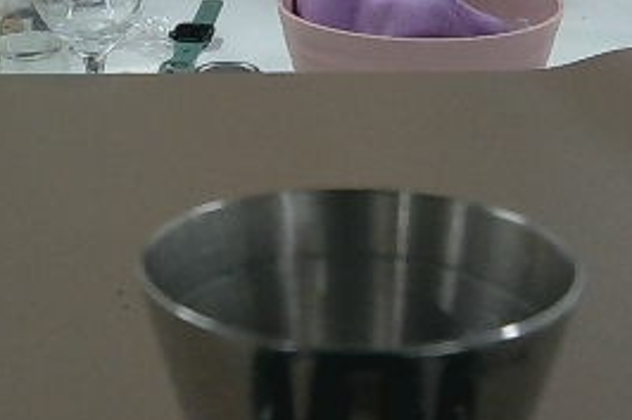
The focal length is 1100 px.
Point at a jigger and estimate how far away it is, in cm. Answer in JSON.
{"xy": [362, 397], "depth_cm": 17.0}
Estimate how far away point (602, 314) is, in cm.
36.6
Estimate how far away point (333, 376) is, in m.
0.17
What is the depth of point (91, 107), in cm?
55.2
